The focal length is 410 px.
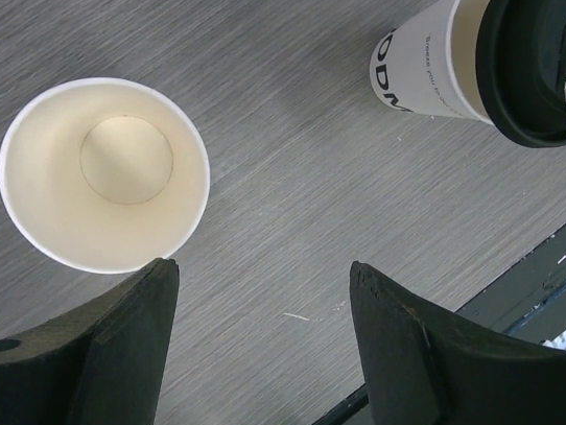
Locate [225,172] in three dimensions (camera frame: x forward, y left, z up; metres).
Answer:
(0.303, 0.043, 0.029)

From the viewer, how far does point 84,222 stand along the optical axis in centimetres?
22.3

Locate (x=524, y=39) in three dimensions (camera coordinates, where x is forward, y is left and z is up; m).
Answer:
(0.178, -0.104, 0.074)

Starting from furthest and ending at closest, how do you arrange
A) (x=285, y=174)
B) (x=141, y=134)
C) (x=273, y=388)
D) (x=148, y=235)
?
(x=273, y=388), (x=285, y=174), (x=141, y=134), (x=148, y=235)

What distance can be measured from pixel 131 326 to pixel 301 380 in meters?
0.29

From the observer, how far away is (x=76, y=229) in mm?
209

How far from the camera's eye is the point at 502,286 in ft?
1.31

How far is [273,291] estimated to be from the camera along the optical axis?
333 mm

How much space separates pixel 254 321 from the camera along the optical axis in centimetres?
33.3

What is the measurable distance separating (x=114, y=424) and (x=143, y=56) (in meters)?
0.24

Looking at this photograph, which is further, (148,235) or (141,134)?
(141,134)

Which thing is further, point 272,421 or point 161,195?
point 272,421

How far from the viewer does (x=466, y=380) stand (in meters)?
0.06

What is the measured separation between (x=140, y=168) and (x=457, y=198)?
0.27 metres

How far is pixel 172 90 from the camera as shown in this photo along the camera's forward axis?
0.28m

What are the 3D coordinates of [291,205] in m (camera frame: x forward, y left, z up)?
(0.323, -0.007, 0.006)

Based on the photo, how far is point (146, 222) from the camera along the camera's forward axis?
24.7cm

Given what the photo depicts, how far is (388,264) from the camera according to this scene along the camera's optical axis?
35.9cm

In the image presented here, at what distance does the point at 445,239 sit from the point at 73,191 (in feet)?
0.99

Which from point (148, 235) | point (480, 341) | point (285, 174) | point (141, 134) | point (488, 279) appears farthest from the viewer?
point (488, 279)

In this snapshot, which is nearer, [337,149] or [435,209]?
[337,149]

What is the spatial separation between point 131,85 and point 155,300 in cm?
10.0

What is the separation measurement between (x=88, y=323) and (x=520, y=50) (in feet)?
0.65
